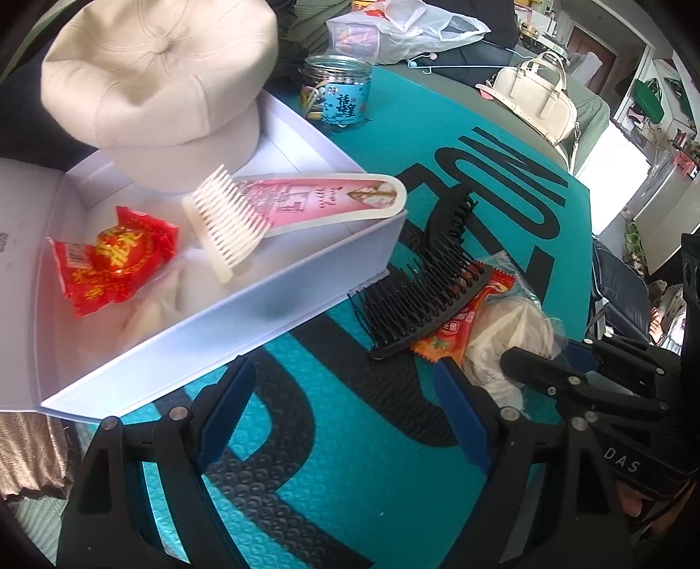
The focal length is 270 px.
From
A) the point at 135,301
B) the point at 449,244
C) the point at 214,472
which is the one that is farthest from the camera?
the point at 449,244

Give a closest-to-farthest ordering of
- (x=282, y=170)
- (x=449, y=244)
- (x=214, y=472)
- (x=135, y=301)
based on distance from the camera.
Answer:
(x=214, y=472)
(x=135, y=301)
(x=449, y=244)
(x=282, y=170)

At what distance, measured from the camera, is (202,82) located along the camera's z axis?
0.388ft

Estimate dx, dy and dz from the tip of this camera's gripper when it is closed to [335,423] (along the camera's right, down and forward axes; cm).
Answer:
(-0.5, 4.1, 0.0)

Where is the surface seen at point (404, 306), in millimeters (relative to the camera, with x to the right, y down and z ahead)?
(35, 15, 157)

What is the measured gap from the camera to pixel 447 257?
0.550 feet

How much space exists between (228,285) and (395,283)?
0.362 feet

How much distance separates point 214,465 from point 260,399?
0.164 feet

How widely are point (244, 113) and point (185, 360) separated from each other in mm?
190

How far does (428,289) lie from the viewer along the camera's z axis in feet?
0.523

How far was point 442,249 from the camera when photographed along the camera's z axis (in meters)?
0.174

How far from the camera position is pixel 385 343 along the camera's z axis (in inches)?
5.88

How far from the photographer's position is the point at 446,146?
11.55 inches

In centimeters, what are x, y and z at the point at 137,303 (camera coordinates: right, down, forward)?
(-13.1, 1.4, 13.2)

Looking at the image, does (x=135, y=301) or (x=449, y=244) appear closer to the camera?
(x=135, y=301)

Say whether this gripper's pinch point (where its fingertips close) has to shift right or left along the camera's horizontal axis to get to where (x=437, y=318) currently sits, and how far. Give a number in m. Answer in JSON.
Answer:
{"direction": "right", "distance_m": 0.052}

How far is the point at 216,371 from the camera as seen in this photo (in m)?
0.136

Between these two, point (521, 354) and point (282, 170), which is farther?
point (282, 170)

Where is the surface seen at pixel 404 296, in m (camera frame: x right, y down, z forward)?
(0.036, 0.009, 0.161)

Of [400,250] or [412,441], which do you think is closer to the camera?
[412,441]

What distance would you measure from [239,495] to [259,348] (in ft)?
0.291

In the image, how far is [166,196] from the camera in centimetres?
19.5

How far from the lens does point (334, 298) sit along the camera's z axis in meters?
0.161

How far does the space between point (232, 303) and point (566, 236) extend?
0.345m

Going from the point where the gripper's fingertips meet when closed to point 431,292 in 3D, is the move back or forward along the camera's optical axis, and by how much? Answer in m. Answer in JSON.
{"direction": "forward", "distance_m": 0.027}

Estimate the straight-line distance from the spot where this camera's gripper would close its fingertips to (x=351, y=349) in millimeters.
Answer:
23

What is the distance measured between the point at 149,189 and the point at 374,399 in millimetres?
265
